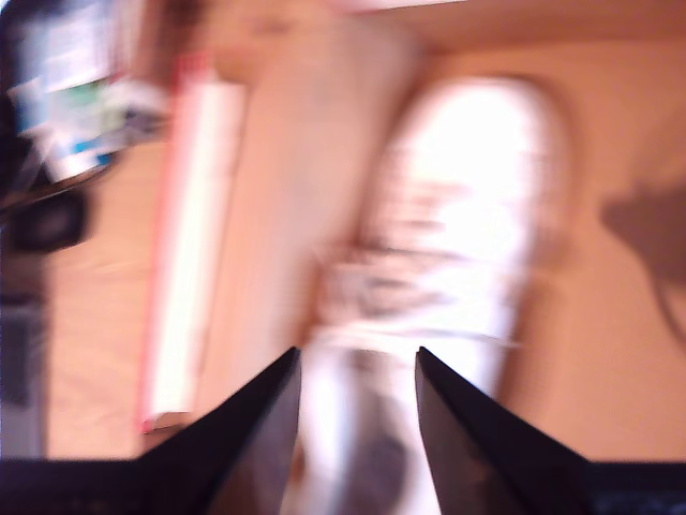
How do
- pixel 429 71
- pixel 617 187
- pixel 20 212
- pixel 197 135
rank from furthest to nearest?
pixel 20 212
pixel 197 135
pixel 429 71
pixel 617 187

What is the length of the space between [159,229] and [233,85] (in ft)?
0.580

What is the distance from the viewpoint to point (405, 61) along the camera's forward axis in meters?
0.316

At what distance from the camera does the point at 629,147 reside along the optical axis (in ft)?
0.850

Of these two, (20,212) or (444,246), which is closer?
(444,246)

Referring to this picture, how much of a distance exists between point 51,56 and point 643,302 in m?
0.530

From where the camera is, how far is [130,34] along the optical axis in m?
0.460

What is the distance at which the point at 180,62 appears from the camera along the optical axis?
0.483m

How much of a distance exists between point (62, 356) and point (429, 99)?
1.765ft

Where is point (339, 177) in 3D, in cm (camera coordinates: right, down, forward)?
(-0.6, -4.9, 30.0)

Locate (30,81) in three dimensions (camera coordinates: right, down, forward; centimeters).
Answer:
(-32.4, -18.0, 49.7)

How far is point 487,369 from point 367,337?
8.4 cm

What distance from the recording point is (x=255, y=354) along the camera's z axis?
296 millimetres

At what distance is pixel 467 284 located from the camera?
30.3 centimetres

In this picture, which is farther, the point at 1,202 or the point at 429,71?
the point at 1,202

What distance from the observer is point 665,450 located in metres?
0.241

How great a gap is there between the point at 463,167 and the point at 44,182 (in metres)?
0.515

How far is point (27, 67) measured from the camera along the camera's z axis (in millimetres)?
501

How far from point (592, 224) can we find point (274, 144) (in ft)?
0.583

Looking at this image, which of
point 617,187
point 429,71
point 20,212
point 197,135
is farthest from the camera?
point 20,212

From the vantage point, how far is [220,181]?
41.8 centimetres

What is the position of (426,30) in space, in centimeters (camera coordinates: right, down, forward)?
(4.5, -13.5, 29.0)

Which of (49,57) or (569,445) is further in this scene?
(49,57)
